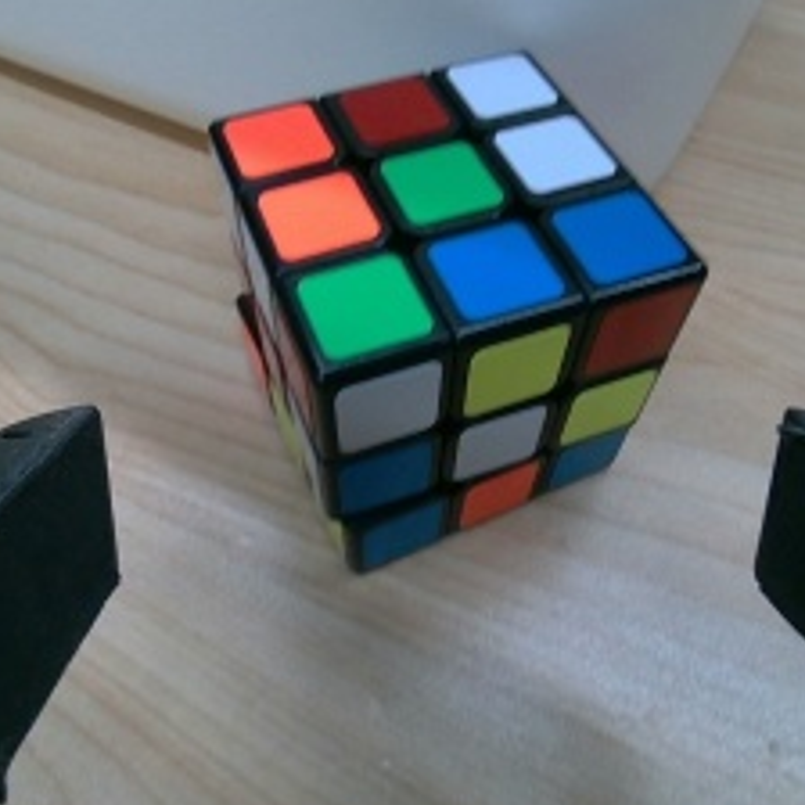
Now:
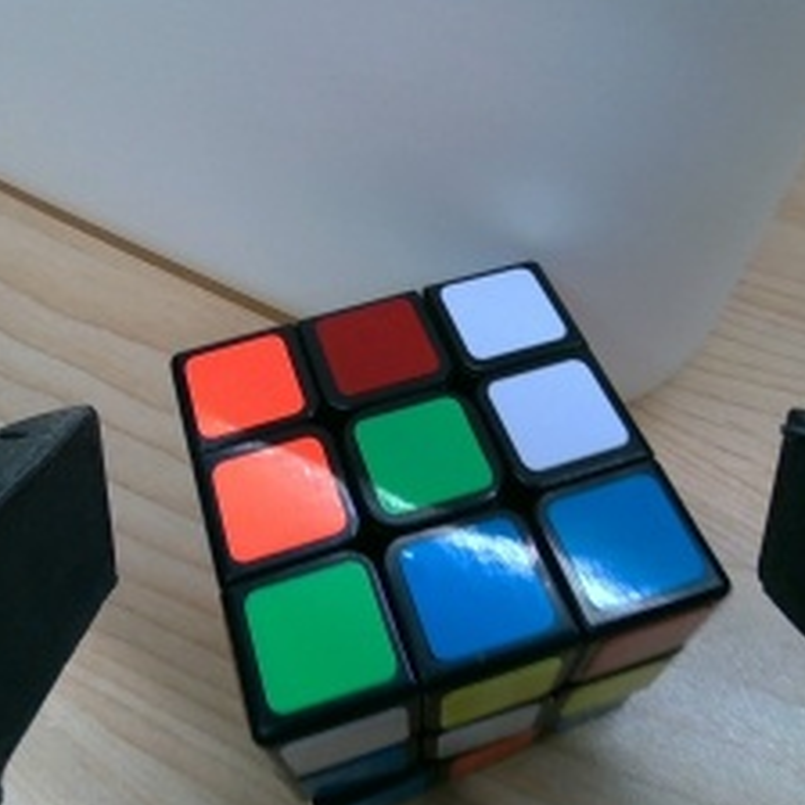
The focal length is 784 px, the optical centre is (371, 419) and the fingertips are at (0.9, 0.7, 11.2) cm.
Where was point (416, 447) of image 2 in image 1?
[435, 179]
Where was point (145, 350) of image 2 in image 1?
[151, 204]
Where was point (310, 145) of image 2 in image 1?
out of view
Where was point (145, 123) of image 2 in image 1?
out of view
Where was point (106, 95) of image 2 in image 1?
out of view
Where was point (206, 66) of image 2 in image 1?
out of view
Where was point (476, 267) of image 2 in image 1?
[475, 54]
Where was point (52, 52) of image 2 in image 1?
out of view
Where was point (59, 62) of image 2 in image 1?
out of view
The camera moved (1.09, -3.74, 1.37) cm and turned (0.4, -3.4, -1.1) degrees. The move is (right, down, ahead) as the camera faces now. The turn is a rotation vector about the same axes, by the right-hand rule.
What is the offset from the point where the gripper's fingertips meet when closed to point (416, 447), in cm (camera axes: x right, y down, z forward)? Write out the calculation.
In image 1: (435, 179)
Lens distortion: small
Without the rotation = (435, 179) rotated by (-0.4, 3.4, 1.1) degrees = (487, 185)
Disparity in y = 185 - 447 = -262 px
Pixels from centre = 185 - 419 = -234 px
Depth = (focal length × move down - pixels from centre × move ahead) / disparity = (784 × (-3.74) - (-234) × 1.37) / (-262) = (-2932.16 - (-320.58)) / (-262) = -2611.58 / (-262) = 10.0 cm
Right of the camera = (x - centre x) × depth / focal length = (416 - 371) × 10.0 / 784 = 0.6 cm
Down from the camera = (y - centre y) × depth / focal length = (447 - 419) × 10.0 / 784 = 0.4 cm
From the fingertips = (right, down, depth) - fingertips = (0.6, 0.4, 10.0) - (0.9, 0.7, 11.2) = (-0.3, -0.3, -1.2) cm
Between the fingers? yes
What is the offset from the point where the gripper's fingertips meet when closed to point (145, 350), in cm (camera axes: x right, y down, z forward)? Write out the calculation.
In image 1: (151, 204)
Lens distortion: small
Without the rotation = (151, 204) rotated by (-0.4, 3.4, 1.1) degrees = (205, 209)
Disparity in y = 209 - 350 = -141 px
Pixels from centre = 209 - 419 = -210 px
Depth = (focal length × move down - pixels from centre × move ahead) / disparity = (784 × (-3.74) - (-210) × 1.37) / (-141) = (-2932.16 - (-287.7)) / (-141) = -2644.46 / (-141) = 18.8 cm
Right of the camera = (x - centre x) × depth / focal length = (145 - 371) × 18.8 / 784 = -5.4 cm
Down from the camera = (y - centre y) × depth / focal length = (350 - 419) × 18.8 / 784 = -1.7 cm
From the fingertips = (right, down, depth) - fingertips = (-5.4, -1.7, 18.8) - (0.9, 0.7, 11.2) = (-6.3, -2.4, 7.6) cm
Between the fingers? no
